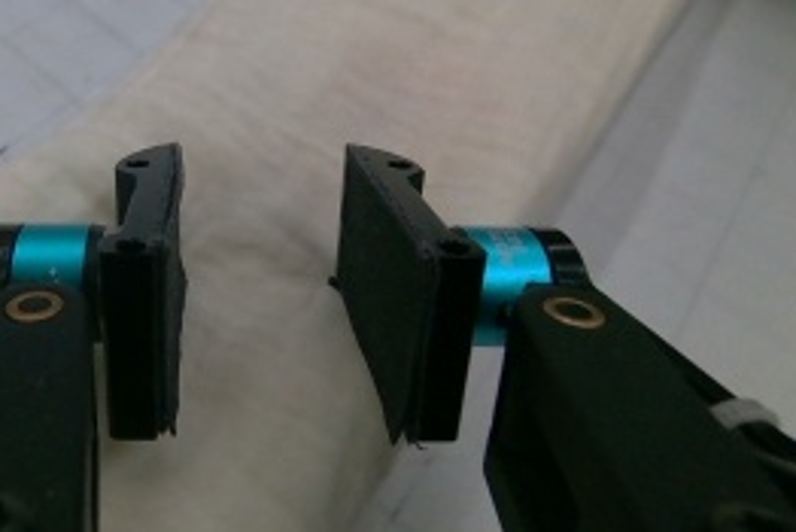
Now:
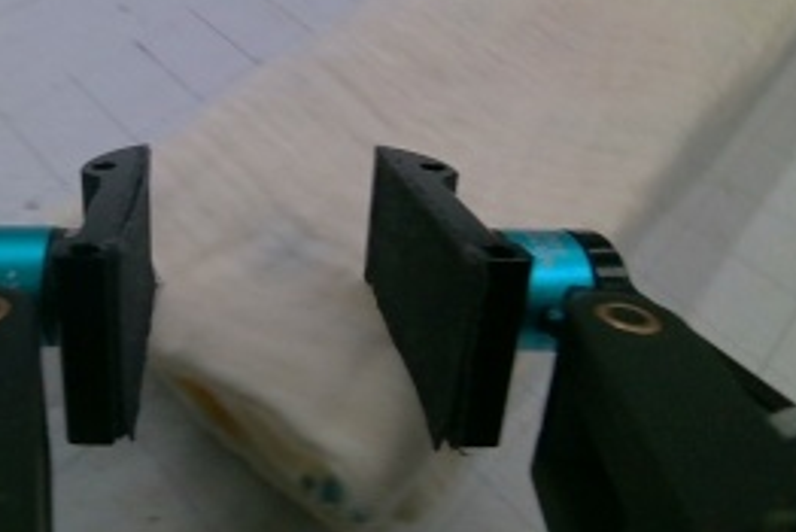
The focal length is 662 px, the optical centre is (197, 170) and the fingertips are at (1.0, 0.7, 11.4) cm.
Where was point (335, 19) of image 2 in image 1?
[114, 80]
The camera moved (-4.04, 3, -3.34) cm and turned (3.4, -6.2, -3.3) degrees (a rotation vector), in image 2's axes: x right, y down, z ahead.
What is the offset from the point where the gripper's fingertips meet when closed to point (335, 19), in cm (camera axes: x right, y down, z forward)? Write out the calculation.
In image 1: (114, 80)
Lens distortion: small
With the camera's turn undone = (114, 80) rotated by (-3.4, 6.2, 3.3) degrees = (190, 118)
Shift in x = 190 - 335 = -145 px
Pixels from centre = 190 - 197 = -7 px
Depth = (focal length * move right - pixels from centre * move ahead) / shift = (662 * (-4.04) - (-7) * (-3.34)) / (-145) = (-2674.48 - 23.38) / (-145) = -2697.86 / (-145) = 18.6 cm
Right of the camera = (x - centre x) * depth / focal length = (335 - 197) * 18.6 / 662 = 3.9 cm
Down from the camera = (y - centre y) * depth / focal length = (19 - 170) * 18.6 / 662 = -4.2 cm
Offset = (right, down, depth) - fingertips = (3.9, -4.2, 18.6) - (1.0, 0.7, 11.4) = (2.9, -4.9, 7.2) cm
Between the fingers? no
